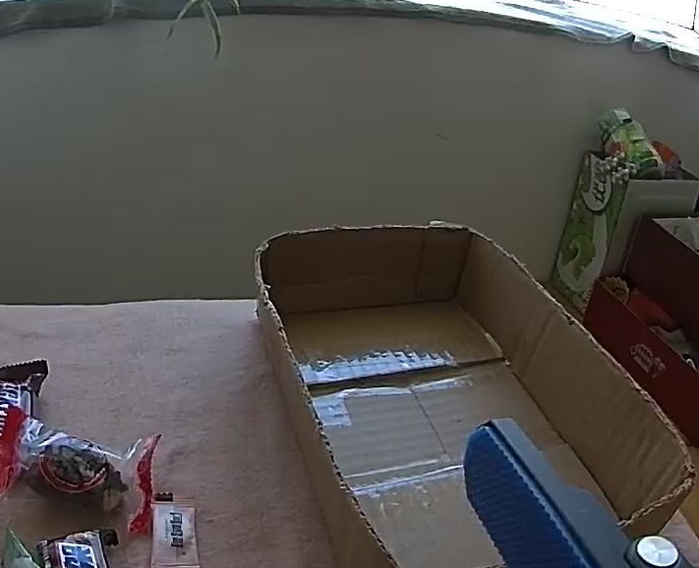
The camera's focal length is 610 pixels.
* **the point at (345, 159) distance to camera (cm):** 83.1
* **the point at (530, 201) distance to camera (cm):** 95.7
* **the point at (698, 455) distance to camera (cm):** 69.8
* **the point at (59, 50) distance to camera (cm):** 64.7
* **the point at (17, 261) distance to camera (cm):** 76.3
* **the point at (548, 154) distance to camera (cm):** 92.0
